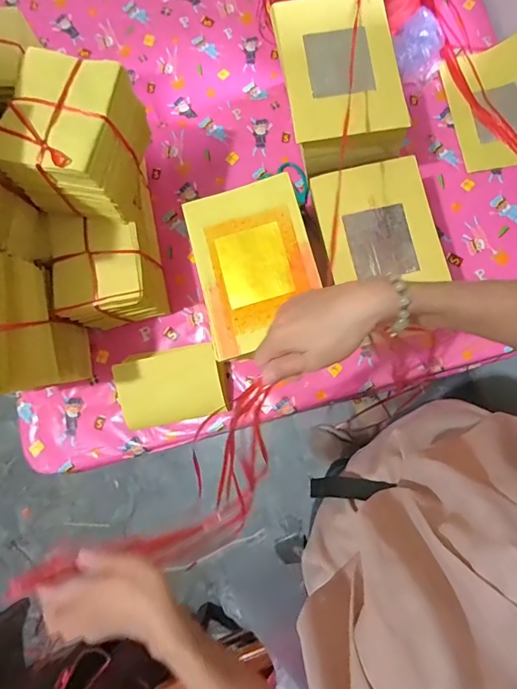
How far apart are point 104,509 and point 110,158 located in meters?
1.21

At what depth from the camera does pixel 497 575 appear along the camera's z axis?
0.21 metres

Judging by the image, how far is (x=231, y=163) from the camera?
73.6 centimetres

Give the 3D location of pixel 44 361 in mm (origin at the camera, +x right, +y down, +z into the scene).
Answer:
(-269, 16, 581)

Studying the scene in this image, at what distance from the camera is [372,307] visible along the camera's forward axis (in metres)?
0.31

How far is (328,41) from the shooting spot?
539 millimetres

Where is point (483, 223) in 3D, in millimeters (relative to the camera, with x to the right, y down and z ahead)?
(391, -209, 640)

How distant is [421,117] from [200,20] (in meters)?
0.47

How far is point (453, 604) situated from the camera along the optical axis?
0.778ft

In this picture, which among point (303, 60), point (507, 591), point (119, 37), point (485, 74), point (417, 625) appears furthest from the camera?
point (119, 37)

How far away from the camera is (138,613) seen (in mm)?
444

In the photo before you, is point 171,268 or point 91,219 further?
point 171,268

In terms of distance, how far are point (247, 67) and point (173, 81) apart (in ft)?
0.48

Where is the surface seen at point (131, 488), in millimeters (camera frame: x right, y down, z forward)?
(-384, 446, 1428)

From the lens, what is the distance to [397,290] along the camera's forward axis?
0.30m

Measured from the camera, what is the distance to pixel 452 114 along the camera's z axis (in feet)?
2.19

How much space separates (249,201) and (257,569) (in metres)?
1.17

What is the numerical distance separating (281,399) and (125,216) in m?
0.36

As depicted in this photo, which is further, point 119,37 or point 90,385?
point 119,37

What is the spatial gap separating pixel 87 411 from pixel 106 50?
69.0 centimetres

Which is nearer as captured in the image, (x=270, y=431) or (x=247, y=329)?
(x=247, y=329)

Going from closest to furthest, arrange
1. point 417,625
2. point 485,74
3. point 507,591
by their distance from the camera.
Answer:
point 507,591
point 417,625
point 485,74

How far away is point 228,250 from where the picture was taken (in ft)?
1.86
